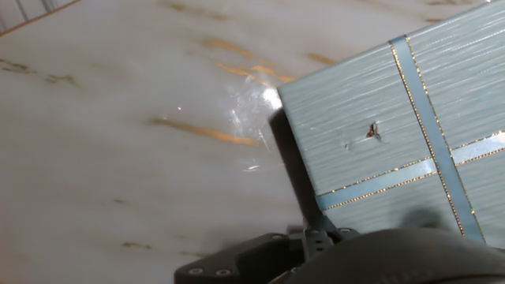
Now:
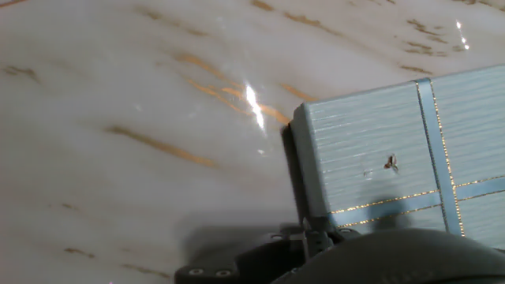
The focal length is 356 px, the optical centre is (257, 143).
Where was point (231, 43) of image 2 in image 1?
[254, 23]
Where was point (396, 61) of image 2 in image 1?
[419, 15]
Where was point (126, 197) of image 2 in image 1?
[175, 184]
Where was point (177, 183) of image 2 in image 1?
[221, 164]
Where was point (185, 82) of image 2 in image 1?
[215, 66]
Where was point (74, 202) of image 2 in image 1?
[127, 195]
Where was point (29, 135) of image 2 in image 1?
[76, 137]
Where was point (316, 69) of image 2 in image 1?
[340, 35]
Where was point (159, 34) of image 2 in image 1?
[184, 24]
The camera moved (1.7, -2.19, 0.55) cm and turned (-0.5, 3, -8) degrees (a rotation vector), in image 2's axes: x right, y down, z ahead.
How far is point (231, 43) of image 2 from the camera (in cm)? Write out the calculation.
In image 1: (254, 23)
Lens distortion: small
Corrected for the turn = (254, 23) rotated by (0.5, -3, 8) degrees = (252, 19)
Disparity in y = 19 - 43 = -24 px
Pixels from centre = 19 - 143 = -124 px
Depth = (focal length * move down - pixels from centre * move ahead) / disparity = (356 * (-2.19) - (-124) * 0.55) / (-24) = (-779.64 - (-68.2)) / (-24) = -711.44 / (-24) = 29.6 cm
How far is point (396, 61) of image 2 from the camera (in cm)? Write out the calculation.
In image 1: (419, 15)
Lens distortion: small
Corrected for the turn = (419, 15) rotated by (0.5, -3, 8) degrees = (413, 37)
Disparity in y = 37 - 61 = -24 px
Pixels from centre = 37 - 143 = -106 px
Depth = (focal length * move down - pixels from centre * move ahead) / disparity = (356 * (-2.19) - (-106) * 0.55) / (-24) = (-779.64 - (-58.3)) / (-24) = -721.34 / (-24) = 30.1 cm
